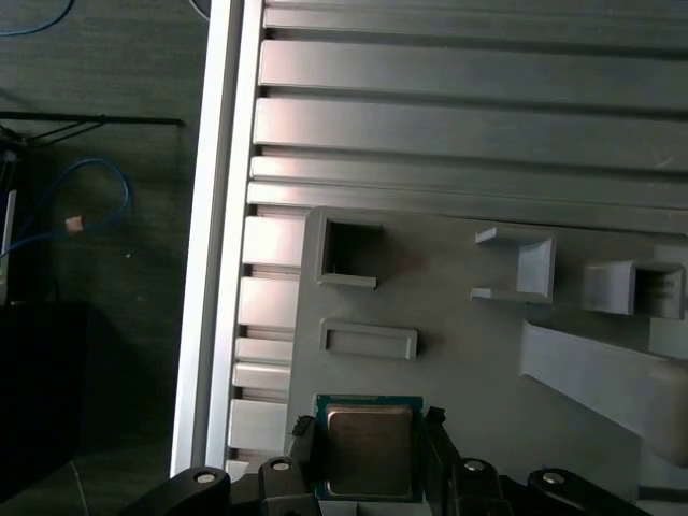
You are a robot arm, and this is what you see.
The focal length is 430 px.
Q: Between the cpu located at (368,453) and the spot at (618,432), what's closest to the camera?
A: The cpu located at (368,453) is nearer the lens.
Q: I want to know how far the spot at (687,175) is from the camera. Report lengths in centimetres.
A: About 26.9 centimetres from the camera.
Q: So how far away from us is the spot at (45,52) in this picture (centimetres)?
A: Estimated at 121.4 centimetres.
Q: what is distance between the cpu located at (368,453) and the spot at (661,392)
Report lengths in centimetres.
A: It's about 9.6 centimetres.
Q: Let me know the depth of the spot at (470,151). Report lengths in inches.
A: Around 10.8 inches.
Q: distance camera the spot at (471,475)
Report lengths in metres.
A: Roughly 0.109 metres.
